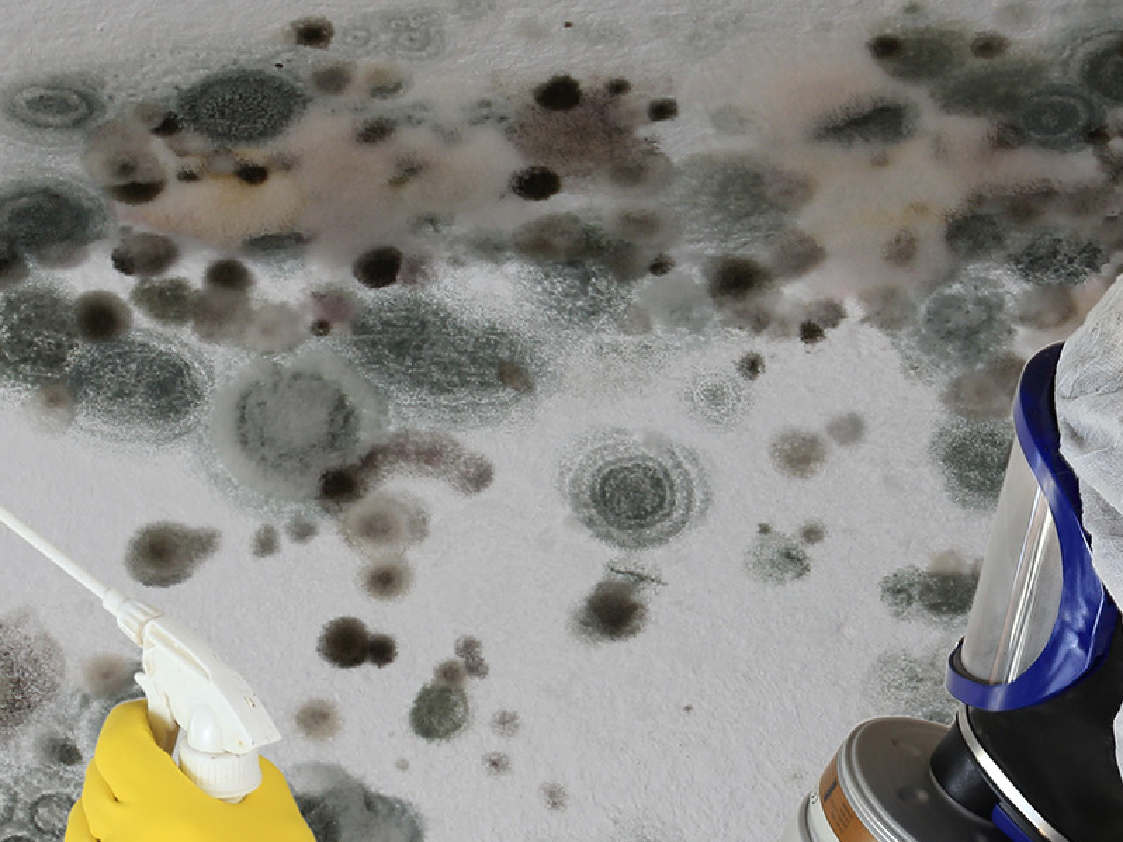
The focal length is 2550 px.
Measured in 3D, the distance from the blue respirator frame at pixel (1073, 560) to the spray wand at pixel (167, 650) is 13.6in.
